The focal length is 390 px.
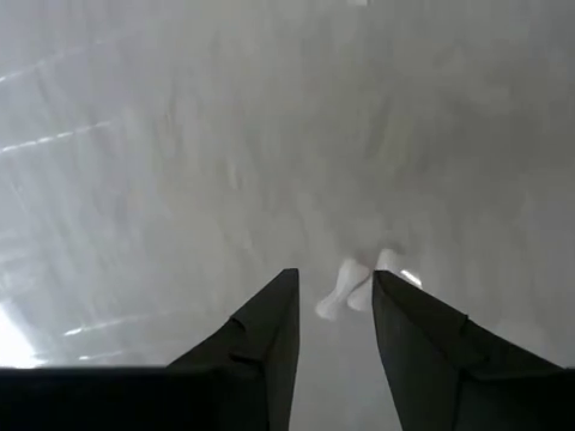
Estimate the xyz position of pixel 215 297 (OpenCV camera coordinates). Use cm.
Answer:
(-2.7, 3.1, 14.6)

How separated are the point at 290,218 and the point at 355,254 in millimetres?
25

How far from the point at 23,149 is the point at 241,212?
7.8 cm

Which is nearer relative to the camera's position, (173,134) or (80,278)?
(173,134)

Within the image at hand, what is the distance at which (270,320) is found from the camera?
7.4 cm

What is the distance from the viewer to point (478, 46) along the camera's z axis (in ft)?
0.343

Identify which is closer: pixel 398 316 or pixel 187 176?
pixel 398 316

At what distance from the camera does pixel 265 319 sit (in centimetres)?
7.4

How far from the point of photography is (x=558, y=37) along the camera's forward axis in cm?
10.1

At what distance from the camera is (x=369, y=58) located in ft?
0.359

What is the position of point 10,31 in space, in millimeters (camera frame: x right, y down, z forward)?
(-84, -56, 120)

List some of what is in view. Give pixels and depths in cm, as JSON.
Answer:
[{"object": "white bone", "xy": [343, 289], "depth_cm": 13.8}]

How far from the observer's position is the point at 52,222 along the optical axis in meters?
0.144

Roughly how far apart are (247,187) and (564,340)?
4.94 inches

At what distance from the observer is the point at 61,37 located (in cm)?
11.9

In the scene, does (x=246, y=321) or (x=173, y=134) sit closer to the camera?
(x=246, y=321)

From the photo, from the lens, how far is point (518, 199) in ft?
0.388

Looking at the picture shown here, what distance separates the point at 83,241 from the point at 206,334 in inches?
2.28
